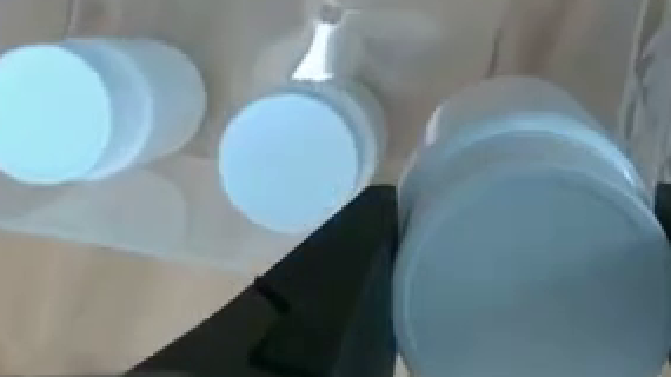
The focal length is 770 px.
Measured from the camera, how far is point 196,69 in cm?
27.3

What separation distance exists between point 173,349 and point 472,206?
0.039 m

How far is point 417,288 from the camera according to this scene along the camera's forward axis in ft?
0.310

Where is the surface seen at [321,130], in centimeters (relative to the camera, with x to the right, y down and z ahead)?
(-0.3, -1.5, 20.4)

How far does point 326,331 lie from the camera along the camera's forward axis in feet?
0.232

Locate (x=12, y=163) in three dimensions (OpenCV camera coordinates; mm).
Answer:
(-79, -7, 209)

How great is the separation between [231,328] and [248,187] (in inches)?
5.55

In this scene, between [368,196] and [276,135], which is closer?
[368,196]

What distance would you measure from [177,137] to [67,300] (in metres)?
0.078

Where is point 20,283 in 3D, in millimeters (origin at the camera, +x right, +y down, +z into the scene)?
(-108, 32, 296)

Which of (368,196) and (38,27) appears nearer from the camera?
(368,196)

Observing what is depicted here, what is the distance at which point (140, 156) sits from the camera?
230mm

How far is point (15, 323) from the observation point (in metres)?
0.299

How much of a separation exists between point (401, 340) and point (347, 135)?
0.113 meters

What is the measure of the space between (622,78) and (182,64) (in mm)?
151

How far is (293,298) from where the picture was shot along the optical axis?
0.247 ft

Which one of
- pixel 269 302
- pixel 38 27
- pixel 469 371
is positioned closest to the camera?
pixel 269 302

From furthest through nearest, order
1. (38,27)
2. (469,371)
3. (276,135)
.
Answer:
(38,27) > (276,135) > (469,371)

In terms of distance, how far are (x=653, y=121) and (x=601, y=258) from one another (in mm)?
130

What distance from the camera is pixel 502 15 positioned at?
10.20 inches

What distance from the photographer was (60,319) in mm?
297

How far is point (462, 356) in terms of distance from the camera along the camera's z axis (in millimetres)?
95

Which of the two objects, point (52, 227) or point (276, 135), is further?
point (52, 227)
